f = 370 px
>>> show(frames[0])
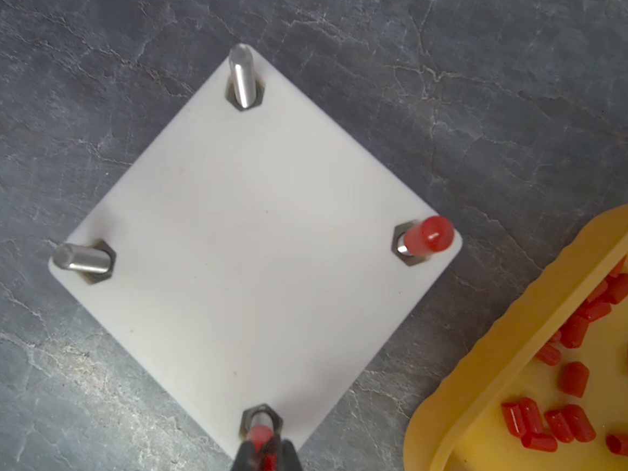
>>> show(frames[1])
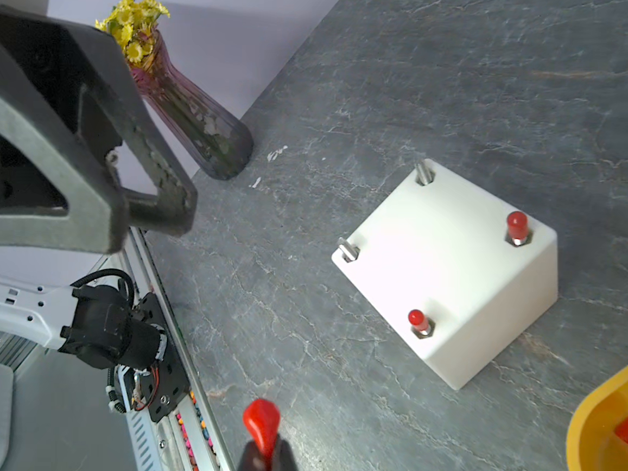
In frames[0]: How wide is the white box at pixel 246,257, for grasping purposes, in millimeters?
107 mm.
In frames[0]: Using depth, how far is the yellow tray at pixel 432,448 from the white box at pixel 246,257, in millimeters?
125 mm.
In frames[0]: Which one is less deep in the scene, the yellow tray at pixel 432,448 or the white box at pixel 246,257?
The white box.
